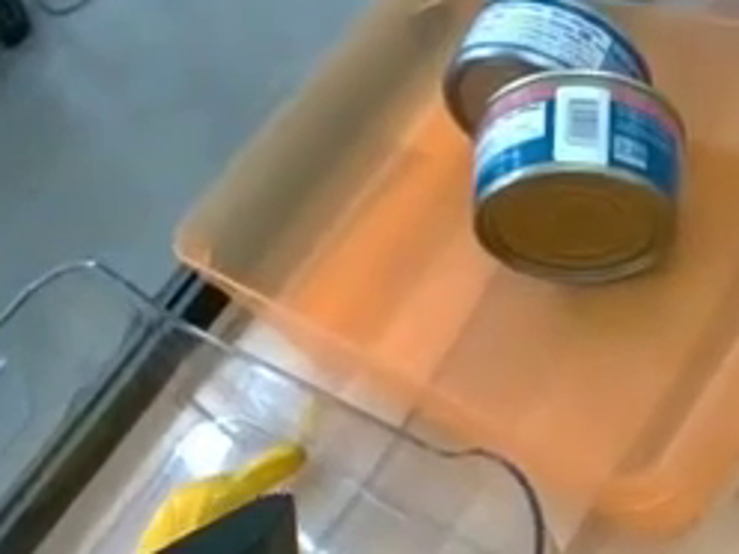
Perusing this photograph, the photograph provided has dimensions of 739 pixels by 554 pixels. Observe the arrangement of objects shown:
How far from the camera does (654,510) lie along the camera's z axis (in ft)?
0.980

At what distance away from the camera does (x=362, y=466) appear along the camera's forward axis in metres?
0.402

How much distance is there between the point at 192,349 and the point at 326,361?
0.085 meters

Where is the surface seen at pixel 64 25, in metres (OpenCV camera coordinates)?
(-0.788, -0.652, 2.694)

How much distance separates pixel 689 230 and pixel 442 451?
138mm

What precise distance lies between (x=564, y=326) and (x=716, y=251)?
2.71 inches

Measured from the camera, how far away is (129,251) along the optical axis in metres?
2.015

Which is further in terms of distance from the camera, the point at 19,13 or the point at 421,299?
the point at 19,13

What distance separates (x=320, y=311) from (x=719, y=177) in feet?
0.629

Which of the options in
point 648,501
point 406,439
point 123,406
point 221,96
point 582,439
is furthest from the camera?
point 221,96

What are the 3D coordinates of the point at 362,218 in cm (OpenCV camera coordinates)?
(-0.2, -2.8, 48.8)

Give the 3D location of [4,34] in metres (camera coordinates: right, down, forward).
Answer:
(-0.954, -0.635, 2.736)

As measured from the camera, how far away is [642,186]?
34.1 cm

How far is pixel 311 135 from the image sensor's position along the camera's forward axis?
474mm

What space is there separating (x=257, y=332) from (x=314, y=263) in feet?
0.143

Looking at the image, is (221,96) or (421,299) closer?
(421,299)

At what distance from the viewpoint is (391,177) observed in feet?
1.628

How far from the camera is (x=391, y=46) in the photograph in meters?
0.488

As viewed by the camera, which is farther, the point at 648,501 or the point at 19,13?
the point at 19,13

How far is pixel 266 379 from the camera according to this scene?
45.6 centimetres

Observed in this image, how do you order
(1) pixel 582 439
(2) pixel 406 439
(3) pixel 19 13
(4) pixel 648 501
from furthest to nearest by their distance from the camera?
1. (3) pixel 19 13
2. (2) pixel 406 439
3. (1) pixel 582 439
4. (4) pixel 648 501

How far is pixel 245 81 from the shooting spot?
2178mm

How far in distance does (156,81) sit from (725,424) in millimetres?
2176
